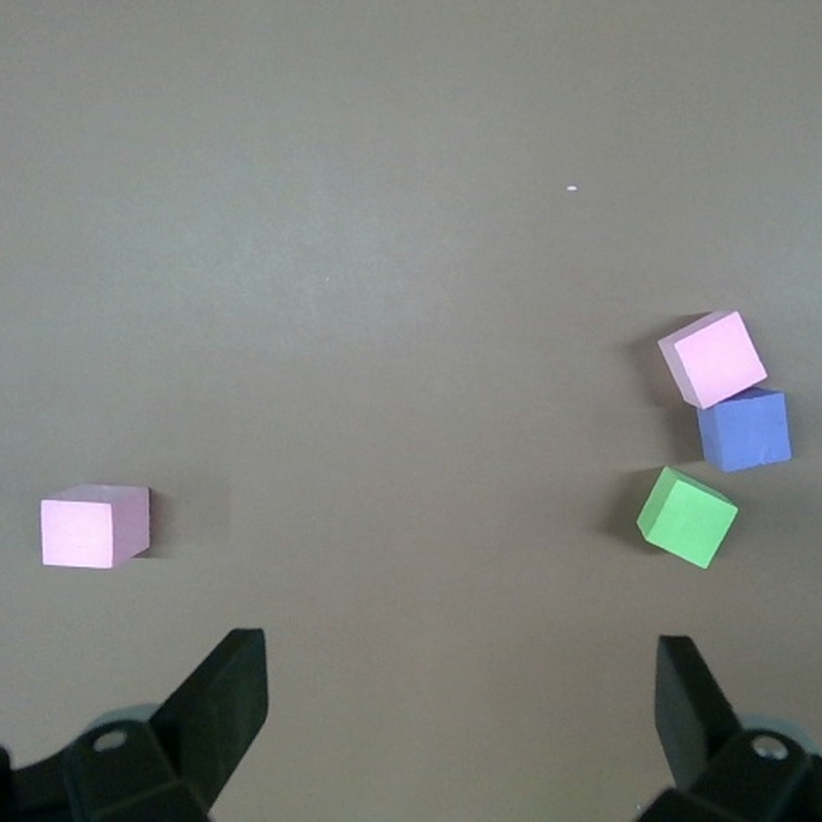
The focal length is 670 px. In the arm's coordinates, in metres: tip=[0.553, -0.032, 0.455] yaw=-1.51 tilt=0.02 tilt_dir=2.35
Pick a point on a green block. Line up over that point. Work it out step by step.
Green block: at (687, 518)
Where the gripper would land: (500, 435)
Error right in the image ≈ 0.160 m
Error up in the image ≈ -0.068 m
Image right, in the arm's axes = (cos(yaw), sin(yaw)) = (cos(-1.51), sin(-1.51)) = (0.061, -0.998)
Image up, in the arm's axes = (-sin(yaw), cos(yaw)) = (0.998, 0.061)
Move = error right × image right + error up × image up = 0.160 × (0.061, -0.998) + (-0.068) × (0.998, 0.061) = (-0.058, -0.164) m
Goal = tip + move = (0.553, -0.032) + (-0.058, -0.164) = (0.495, -0.196) m
Distance to move = √((-0.058)² + (-0.164)²) = 0.174 m
Lined up to begin with (within 0.02 m)? 0.174 ≥ 0.02, so no
